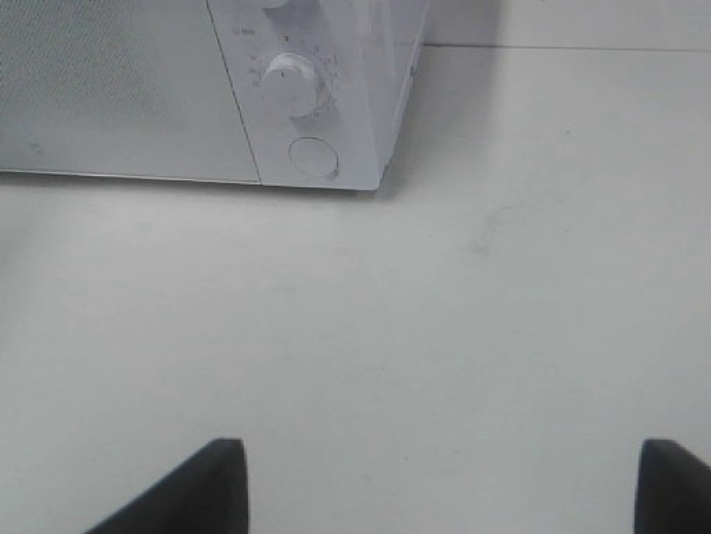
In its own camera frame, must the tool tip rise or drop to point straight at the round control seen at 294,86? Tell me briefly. Up, in the image.
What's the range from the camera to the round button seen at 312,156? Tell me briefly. Estimated at 50.7 cm.
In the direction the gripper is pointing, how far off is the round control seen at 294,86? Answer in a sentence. That'd be 36.7 cm.
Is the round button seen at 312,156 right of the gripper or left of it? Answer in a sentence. I'd say left.
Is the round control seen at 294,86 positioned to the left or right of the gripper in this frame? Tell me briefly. Left for the round control seen at 294,86.
